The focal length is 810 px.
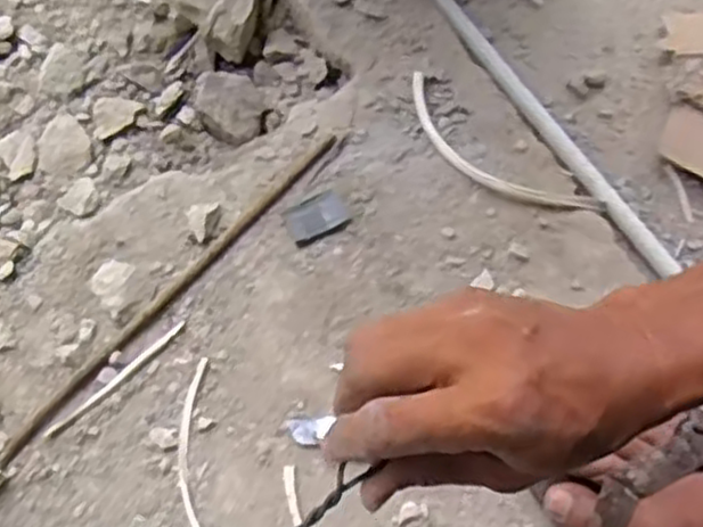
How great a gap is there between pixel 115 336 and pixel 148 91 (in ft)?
0.774

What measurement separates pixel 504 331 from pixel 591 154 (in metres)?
0.463

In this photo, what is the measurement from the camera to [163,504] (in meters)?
0.568

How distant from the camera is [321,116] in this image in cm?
68.2

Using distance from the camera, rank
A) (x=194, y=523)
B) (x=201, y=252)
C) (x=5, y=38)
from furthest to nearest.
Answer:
(x=5, y=38) > (x=201, y=252) > (x=194, y=523)

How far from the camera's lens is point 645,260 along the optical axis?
27.27 inches

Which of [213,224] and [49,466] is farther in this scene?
[213,224]

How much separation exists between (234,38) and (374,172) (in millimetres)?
183

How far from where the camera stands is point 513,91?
738 mm

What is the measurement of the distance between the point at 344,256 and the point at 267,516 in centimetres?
20.6

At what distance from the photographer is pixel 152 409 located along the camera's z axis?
0.586m

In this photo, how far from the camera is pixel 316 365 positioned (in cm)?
59.9

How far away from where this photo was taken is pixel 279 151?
0.669m

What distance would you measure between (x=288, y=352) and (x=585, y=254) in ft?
0.802

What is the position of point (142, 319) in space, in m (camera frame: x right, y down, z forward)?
(-0.157, 0.042, 0.598)

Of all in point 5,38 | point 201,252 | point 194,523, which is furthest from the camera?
point 5,38

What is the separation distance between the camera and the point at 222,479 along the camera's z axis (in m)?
0.573

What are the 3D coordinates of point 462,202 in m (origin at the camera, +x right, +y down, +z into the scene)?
(0.089, -0.050, 0.659)

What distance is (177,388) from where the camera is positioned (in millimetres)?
594

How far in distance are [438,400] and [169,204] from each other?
38.2cm

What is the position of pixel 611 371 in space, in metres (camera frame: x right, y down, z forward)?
(0.105, 0.044, 0.336)

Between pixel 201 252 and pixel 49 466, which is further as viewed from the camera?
pixel 201 252

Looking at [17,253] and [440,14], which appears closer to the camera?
[17,253]
